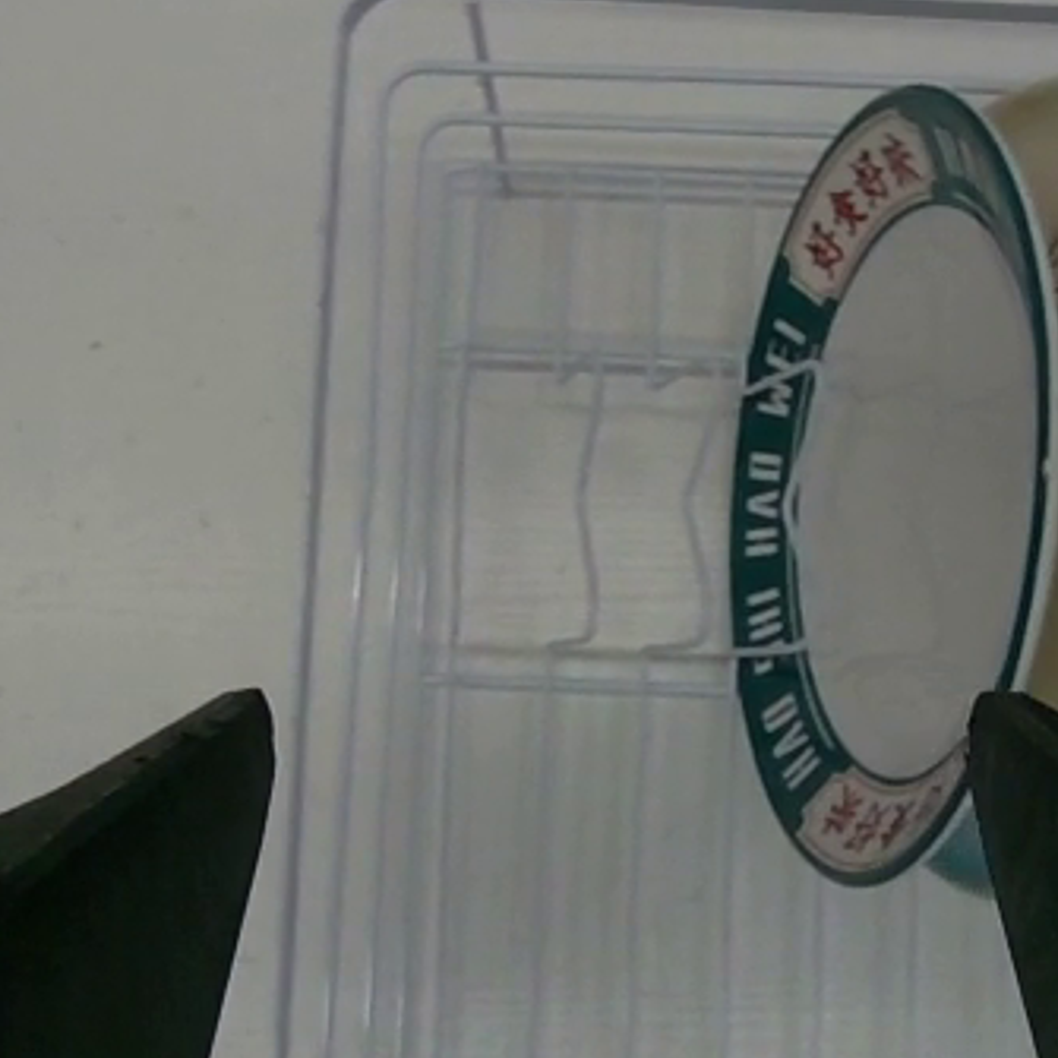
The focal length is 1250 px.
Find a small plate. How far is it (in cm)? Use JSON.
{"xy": [857, 582], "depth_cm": 35.7}
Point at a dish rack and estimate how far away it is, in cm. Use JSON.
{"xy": [598, 1040], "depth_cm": 40.7}
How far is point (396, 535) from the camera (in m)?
0.42
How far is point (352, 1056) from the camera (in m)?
0.41
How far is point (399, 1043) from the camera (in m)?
0.41
